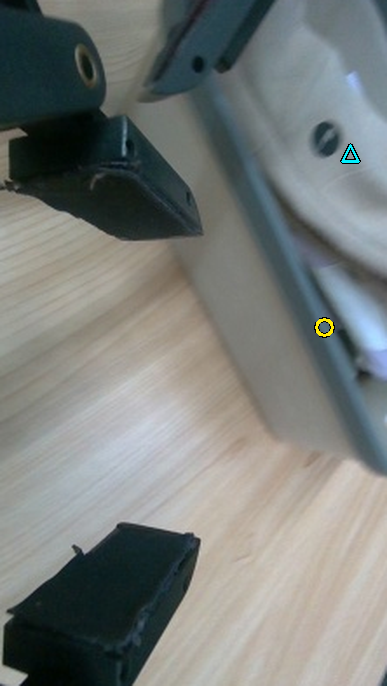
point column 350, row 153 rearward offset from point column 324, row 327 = 37 millimeters
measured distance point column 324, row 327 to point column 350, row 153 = 108 millimeters
